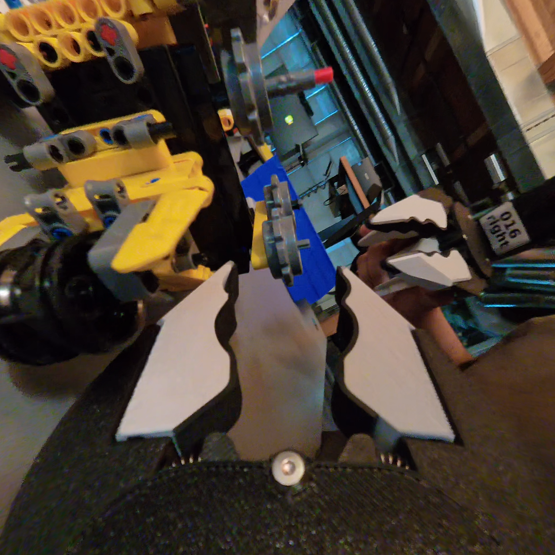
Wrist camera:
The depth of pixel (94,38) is 0.10 m.
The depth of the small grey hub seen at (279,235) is 0.12 m.
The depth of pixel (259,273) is 0.42 m.
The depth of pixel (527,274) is 2.58 m.
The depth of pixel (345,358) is 0.08 m.
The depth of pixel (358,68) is 5.13 m.
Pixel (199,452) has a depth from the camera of 0.07 m.
